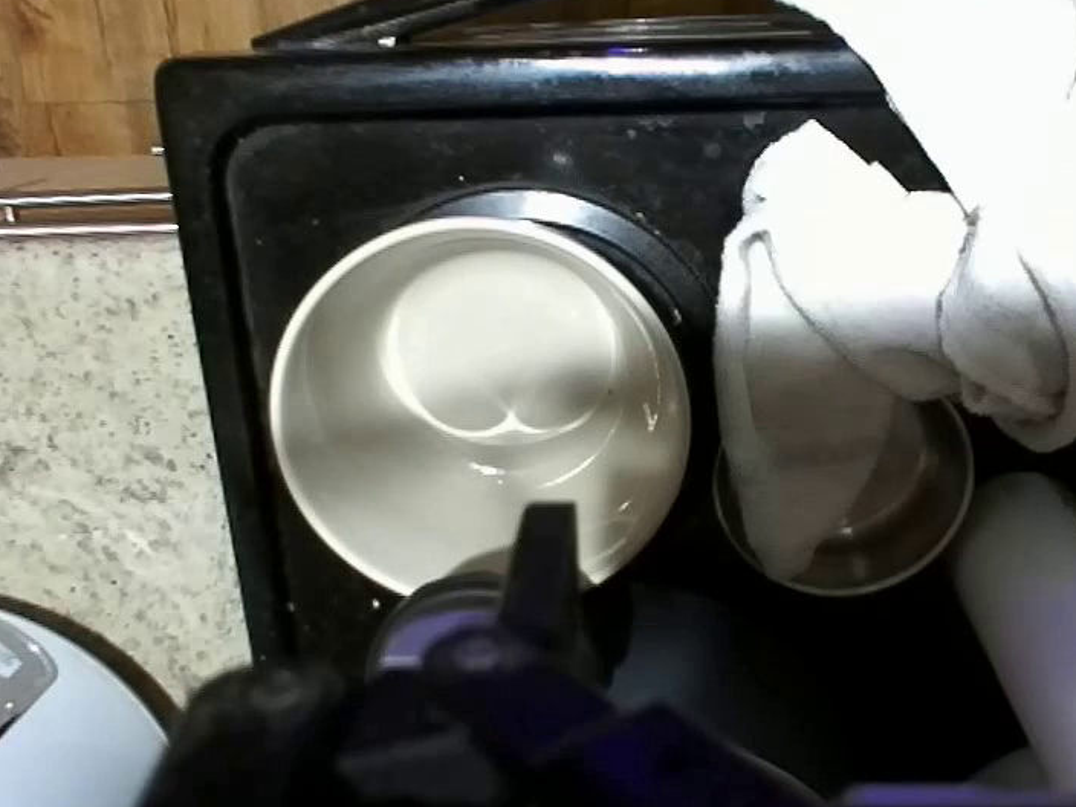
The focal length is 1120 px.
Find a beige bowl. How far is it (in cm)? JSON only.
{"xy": [474, 404], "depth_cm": 49.7}
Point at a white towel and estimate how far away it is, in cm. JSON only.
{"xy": [1040, 204], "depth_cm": 41.3}
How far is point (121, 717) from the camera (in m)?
0.575
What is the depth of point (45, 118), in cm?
140.2
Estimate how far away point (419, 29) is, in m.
0.477
